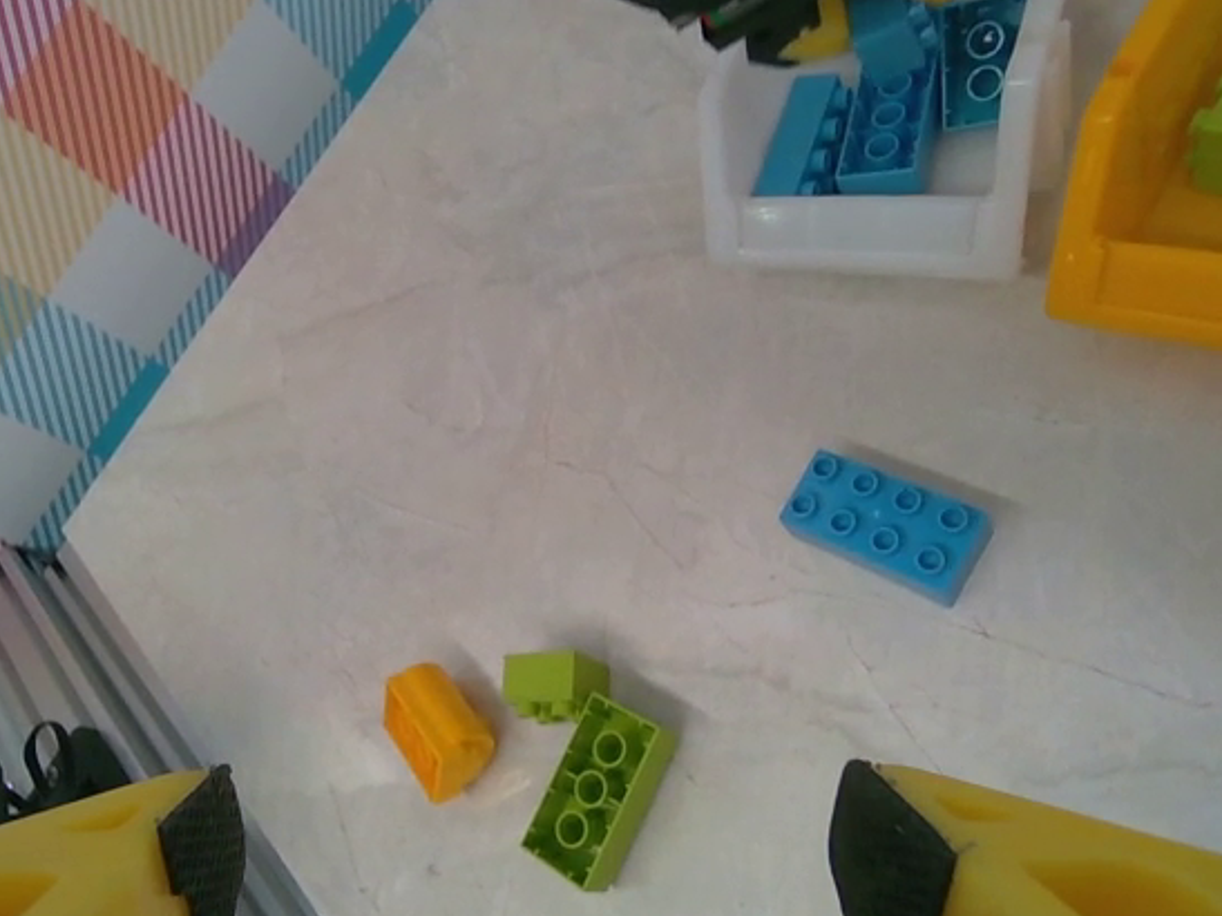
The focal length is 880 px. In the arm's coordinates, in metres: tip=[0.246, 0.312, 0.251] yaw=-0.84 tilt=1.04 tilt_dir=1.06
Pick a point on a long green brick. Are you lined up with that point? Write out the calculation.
Long green brick: pixel (599, 789)
Going straight down, the gripper lands at: (904, 902)
Error right in the image: about -0.099 m
Error up in the image: about 0.042 m
Image right, in the arm's axes = (cos(yaw), sin(yaw)) = (cos(-0.84), sin(-0.84)) = (0.667, -0.745)
Image up, in the arm's axes = (-sin(yaw), cos(yaw)) = (0.745, 0.667)
Move = error right * image right + error up * image up = -0.099 * (0.667, -0.745) + 0.042 * (0.745, 0.667) = (-0.035, 0.102) m
New position = tip + move = (0.246, 0.312) + (-0.035, 0.102) = (0.211, 0.414) m
Length of the move = sqrt((-0.035)^2 + 0.102^2) = 0.108 m
Lined up (within 0.02 m)? 0.108 >= 0.02, so no
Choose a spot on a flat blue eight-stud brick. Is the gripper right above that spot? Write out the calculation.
Flat blue eight-stud brick: pixel (885, 523)
Going straight down, the gripper lands at: (904, 902)
Error right in the image: about 0.021 m (as if seen from straight overhead; perspective puts the point's pixel left of the landing spot)
Error up in the image: about 0.118 m
Image right, in the arm's axes = (cos(yaw), sin(yaw)) = (cos(-0.84), sin(-0.84)) = (0.667, -0.745)
Image up, in the arm's axes = (-sin(yaw), cos(yaw)) = (0.745, 0.667)
Move = error right * image right + error up * image up = 0.021 * (0.667, -0.745) + 0.118 * (0.745, 0.667) = (0.102, 0.063) m
New position = tip + move = (0.246, 0.312) + (0.102, 0.063) = (0.348, 0.375) m
Length of the move = sqrt(0.102^2 + 0.063^2) = 0.120 m
Lined up (within 0.02 m)? 0.120 >= 0.02, so no
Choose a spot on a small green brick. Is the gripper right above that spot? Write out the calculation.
Small green brick: pixel (555, 680)
Going straight down, the gripper lands at: (904, 902)
Error right in the image: about -0.106 m
Error up in the image: about 0.080 m
Image right, in the arm's axes = (cos(yaw), sin(yaw)) = (cos(-0.84), sin(-0.84)) = (0.667, -0.745)
Image up, in the arm's axes = (-sin(yaw), cos(yaw)) = (0.745, 0.667)
Move = error right * image right + error up * image up = -0.106 * (0.667, -0.745) + 0.080 * (0.745, 0.667) = (-0.011, 0.132) m
New position = tip + move = (0.246, 0.312) + (-0.011, 0.132) = (0.235, 0.444) m
Length of the move = sqrt((-0.011)^2 + 0.132^2) = 0.132 m
Lined up (within 0.02 m)? 0.132 >= 0.02, so no
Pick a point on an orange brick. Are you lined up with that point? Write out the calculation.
Orange brick: pixel (438, 731)
Going straight down, the gripper lands at: (904, 902)
Error right in the image: about -0.158 m
Error up in the image: about 0.066 m
Image right, in the arm's axes = (cos(yaw), sin(yaw)) = (cos(-0.84), sin(-0.84)) = (0.667, -0.745)
Image up, in the arm's axes = (-sin(yaw), cos(yaw)) = (0.745, 0.667)
Move = error right * image right + error up * image up = -0.158 * (0.667, -0.745) + 0.066 * (0.745, 0.667) = (-0.056, 0.162) m
New position = tip + move = (0.246, 0.312) + (-0.056, 0.162) = (0.190, 0.474) m
Length of the move = sqrt((-0.056)^2 + 0.162^2) = 0.171 m
Lined up (within 0.02 m)? 0.171 >= 0.02, so no
